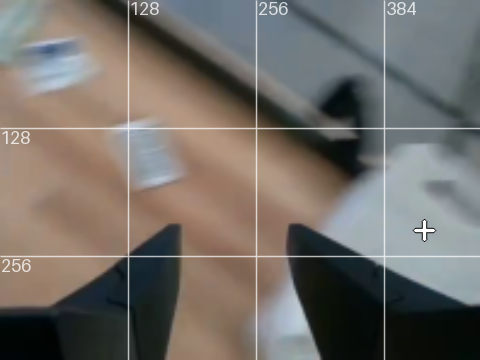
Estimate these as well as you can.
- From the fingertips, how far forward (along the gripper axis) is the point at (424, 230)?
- 16.0 centimeters.
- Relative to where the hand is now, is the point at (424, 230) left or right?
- Right.
